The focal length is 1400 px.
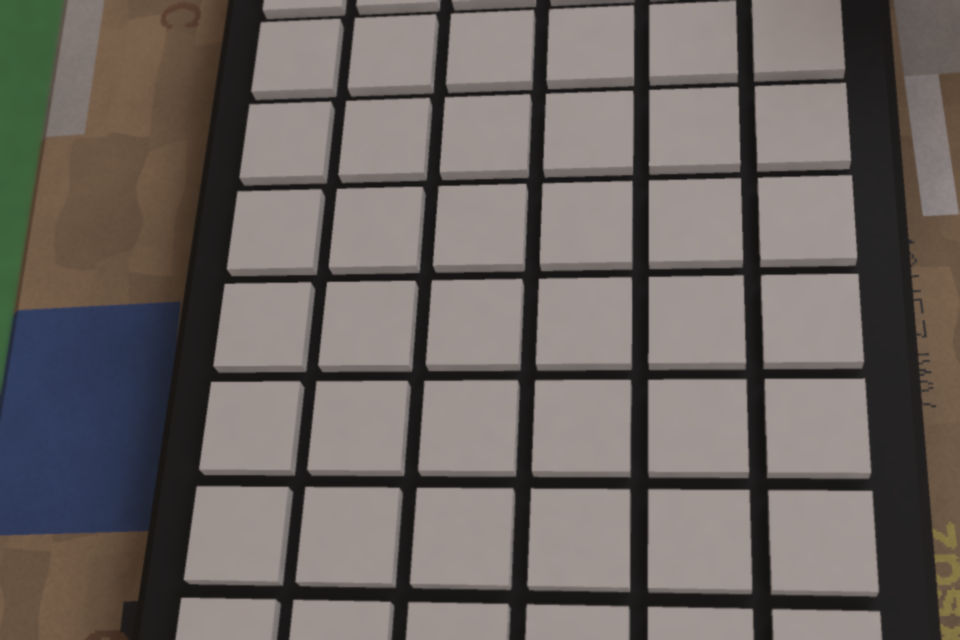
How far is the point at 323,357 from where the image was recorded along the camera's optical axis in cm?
24.3

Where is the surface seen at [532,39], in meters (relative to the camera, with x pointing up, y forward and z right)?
(0.053, 0.264, 0.010)

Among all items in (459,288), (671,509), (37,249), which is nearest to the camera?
(671,509)

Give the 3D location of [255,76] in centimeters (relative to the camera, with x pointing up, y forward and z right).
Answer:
(4.7, 27.0, -4.3)

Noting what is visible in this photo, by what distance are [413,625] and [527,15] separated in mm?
117

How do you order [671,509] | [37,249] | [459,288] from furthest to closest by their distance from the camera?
[37,249]
[459,288]
[671,509]

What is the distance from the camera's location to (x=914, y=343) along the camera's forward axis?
23.3cm

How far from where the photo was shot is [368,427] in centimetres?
23.7

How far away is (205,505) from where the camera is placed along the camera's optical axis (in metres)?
0.235

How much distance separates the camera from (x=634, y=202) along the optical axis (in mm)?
250

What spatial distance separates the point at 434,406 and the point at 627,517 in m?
0.038

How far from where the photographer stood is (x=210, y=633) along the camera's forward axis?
226mm

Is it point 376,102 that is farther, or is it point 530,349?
point 376,102

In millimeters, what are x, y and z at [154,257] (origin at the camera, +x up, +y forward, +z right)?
(12, 276, -64)

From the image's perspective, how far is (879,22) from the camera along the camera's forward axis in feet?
0.847

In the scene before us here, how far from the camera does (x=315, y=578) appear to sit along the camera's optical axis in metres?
0.227

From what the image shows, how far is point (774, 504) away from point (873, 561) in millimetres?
17

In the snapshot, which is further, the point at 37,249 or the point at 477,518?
the point at 37,249

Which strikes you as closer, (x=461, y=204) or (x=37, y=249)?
(x=461, y=204)

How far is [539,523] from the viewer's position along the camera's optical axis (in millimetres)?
225

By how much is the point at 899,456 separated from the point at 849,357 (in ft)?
0.059

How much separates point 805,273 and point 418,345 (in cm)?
6.8

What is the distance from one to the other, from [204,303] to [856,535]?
0.396ft
